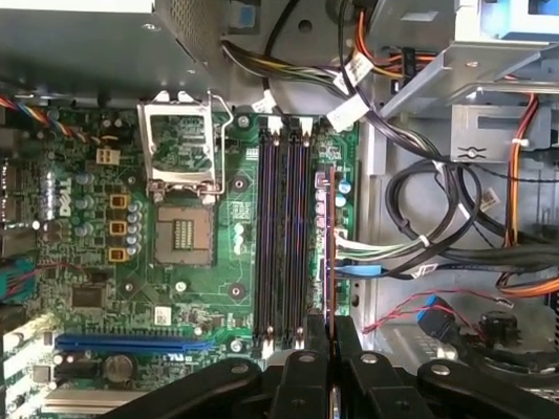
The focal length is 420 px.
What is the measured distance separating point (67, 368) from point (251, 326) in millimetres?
130

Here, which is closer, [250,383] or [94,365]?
[250,383]

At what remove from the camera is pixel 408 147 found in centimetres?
24.7

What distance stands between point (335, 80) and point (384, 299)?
0.161 m

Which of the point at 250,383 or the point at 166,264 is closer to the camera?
the point at 250,383

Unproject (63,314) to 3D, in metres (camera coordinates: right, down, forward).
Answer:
(-0.153, 0.075, 0.301)

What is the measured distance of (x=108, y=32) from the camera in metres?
0.167

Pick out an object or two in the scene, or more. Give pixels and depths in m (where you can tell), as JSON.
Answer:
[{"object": "CPU socket", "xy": [186, 233], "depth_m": 0.293}, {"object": "green motherboard", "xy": [101, 259], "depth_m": 0.298}, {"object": "ram", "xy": [330, 247]}]

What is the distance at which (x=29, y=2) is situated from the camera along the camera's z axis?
0.481ft

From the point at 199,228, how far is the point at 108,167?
0.077 meters

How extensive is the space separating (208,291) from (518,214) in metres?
0.232

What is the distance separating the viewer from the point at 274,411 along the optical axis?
8.7 cm

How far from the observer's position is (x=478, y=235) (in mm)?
292

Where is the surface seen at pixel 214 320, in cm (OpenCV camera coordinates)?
(-4.6, 7.8, 29.7)

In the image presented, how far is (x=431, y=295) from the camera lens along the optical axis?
273mm

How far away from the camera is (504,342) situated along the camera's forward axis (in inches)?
10.13

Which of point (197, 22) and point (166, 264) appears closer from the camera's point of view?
point (197, 22)

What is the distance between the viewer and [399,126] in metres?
0.277
